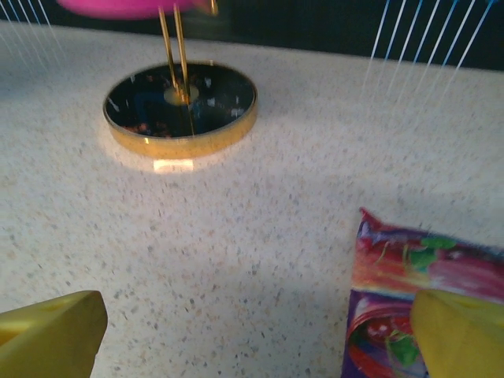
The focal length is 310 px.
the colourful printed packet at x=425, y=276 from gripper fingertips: 4.7in
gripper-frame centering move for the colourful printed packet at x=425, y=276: 3.7in right; 1.7in down
